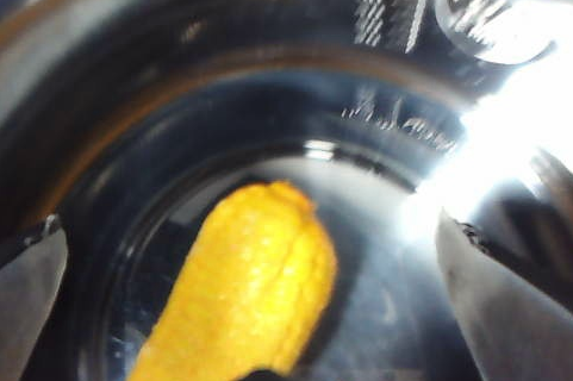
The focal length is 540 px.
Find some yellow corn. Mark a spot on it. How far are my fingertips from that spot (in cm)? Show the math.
Where the fingertips would meet: pixel (254, 231), depth ≈ 13.4 cm
Yellow corn: pixel (240, 310), depth ≈ 14.0 cm
Ahead = object depth - fingertip depth = 14.0 - 13.4 = 0.6 cm
Right of the fingertips ≈ -0.4 cm
Down from the fingertips ≈ 2.2 cm
Distance = sqrt(ahead^2 + right^2 + down^2) = sqrt(0.6^2 + (-0.4)^2 + 2.2^2) = 2.3 cm
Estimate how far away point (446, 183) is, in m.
0.186
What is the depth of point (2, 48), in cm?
13.7
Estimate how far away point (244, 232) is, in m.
0.145
